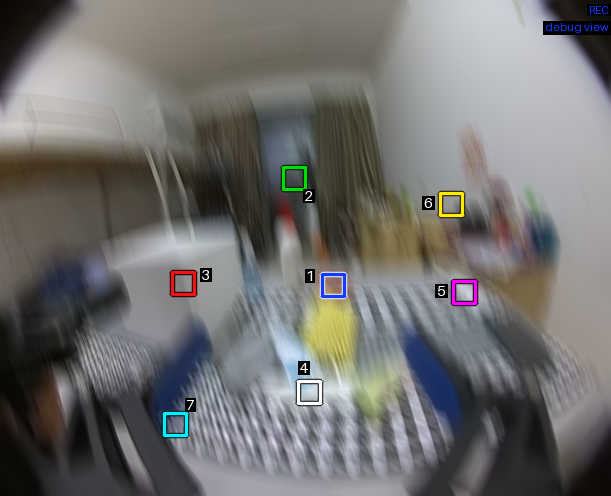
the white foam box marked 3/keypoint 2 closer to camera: The white foam box marked 3.
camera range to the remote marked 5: 396 mm.
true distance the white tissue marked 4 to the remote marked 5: 375 mm.
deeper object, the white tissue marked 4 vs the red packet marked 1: The red packet.
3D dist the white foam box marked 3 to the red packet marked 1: 316 mm.
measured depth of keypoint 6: 1610 mm.
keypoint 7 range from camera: 169 mm.
